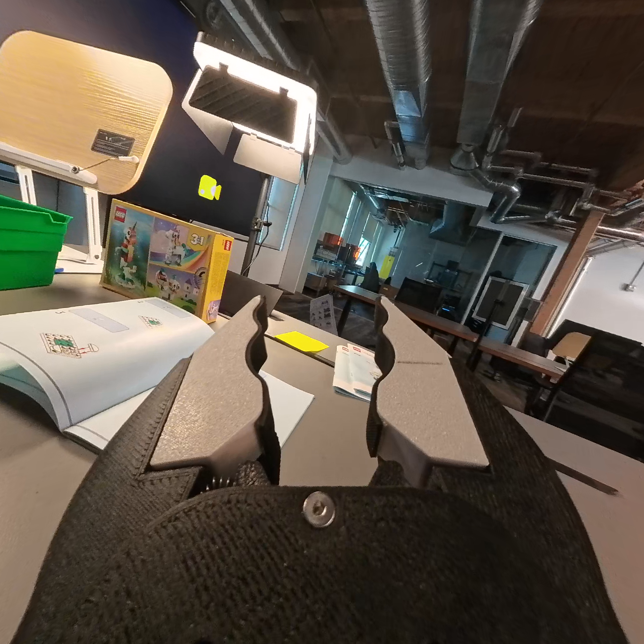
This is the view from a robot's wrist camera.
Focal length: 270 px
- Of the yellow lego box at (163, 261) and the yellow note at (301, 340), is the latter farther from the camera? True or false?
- true
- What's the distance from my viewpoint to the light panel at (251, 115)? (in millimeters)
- roughly 450 mm
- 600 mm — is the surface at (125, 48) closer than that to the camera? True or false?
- false
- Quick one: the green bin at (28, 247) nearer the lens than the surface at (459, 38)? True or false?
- true
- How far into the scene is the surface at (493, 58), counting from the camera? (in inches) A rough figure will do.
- roughly 87 in
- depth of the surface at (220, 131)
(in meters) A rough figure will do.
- roughly 0.62 m
